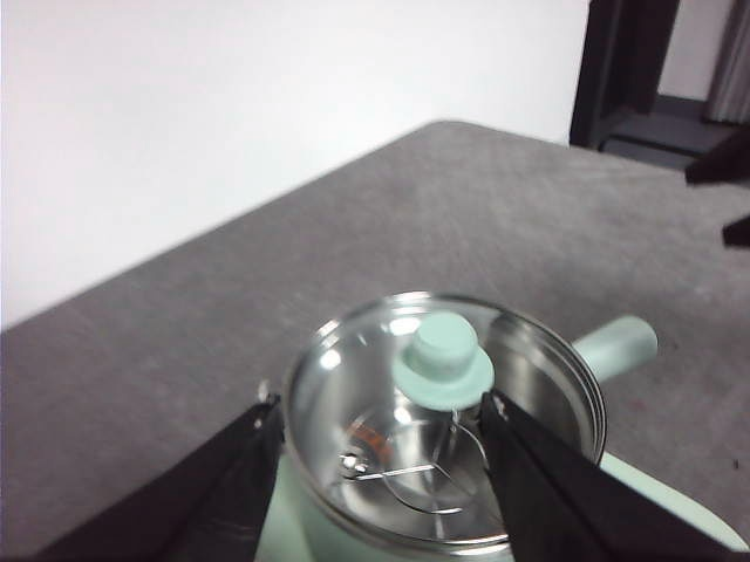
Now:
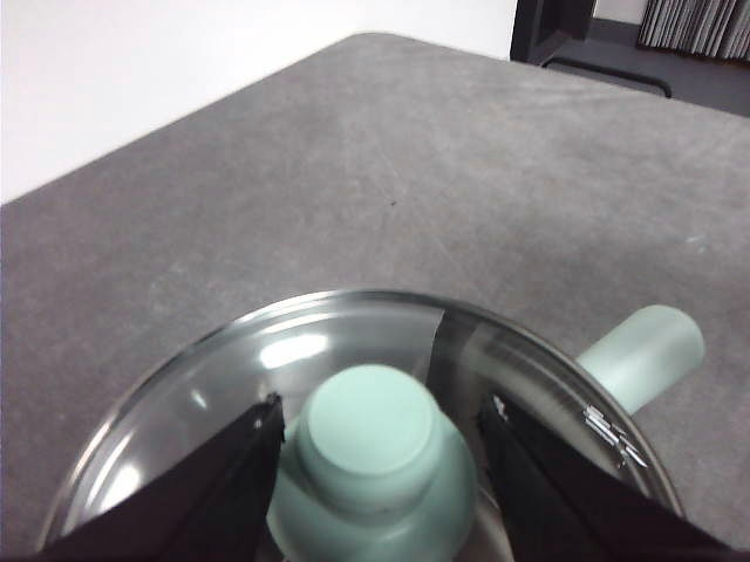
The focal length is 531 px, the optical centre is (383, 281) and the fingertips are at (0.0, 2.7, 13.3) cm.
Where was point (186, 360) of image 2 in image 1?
[354, 316]
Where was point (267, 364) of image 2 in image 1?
[393, 331]
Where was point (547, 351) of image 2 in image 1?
[546, 331]
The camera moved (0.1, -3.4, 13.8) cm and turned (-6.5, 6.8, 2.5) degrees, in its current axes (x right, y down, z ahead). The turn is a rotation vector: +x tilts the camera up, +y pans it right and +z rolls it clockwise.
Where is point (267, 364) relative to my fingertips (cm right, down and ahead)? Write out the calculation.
Match in image 1: (393, 331)
Lens distortion: small
Corrected for the turn = (393, 331) rotated by (6.5, -6.8, -2.5) degrees = (331, 272)
Disparity in y = 272 - 364 = -92 px
Pixels from centre = 272 - 281 = -9 px
Depth = (focal length * move down - pixels from centre * move ahead) / disparity = (531 * (-3.4) - (-9) * 13.8) / (-92) = (-1805.4 - (-124.2)) / (-92) = -1681.2 / (-92) = 18.3 cm
Right of the camera = (x - centre x) * depth / focal length = (267 - 383) * 18.3 / 531 = -4.0 cm
Down from the camera = (y - centre y) * depth / focal length = (364 - 281) * 18.3 / 531 = 2.9 cm
Offset = (right, down, depth) - fingertips = (-4.0, 2.9, 18.3) - (0.0, 2.7, 13.3) = (-4.0, 0.2, 5.0) cm
Between the fingers? no
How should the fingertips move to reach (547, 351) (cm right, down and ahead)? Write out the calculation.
Match in image 1: (546, 331)
Lens distortion: small
Corrected for the turn = (546, 331) rotated by (6.5, -6.8, -2.5) degrees = (479, 264)
Disparity in y = 264 - 351 = -87 px
Pixels from centre = 264 - 281 = -17 px
Depth = (focal length * move down - pixels from centre * move ahead) / disparity = (531 * (-3.4) - (-17) * 13.8) / (-87) = (-1805.4 - (-234.6)) / (-87) = -1570.8 / (-87) = 18.1 cm
Right of the camera = (x - centre x) * depth / focal length = (547 - 383) * 18.1 / 531 = 5.6 cm
Down from the camera = (y - centre y) * depth / focal length = (351 - 281) * 18.1 / 531 = 2.4 cm
Offset = (right, down, depth) - fingertips = (5.6, 2.4, 18.1) - (0.0, 2.7, 13.3) = (5.6, -0.3, 4.8) cm
Between the fingers? no
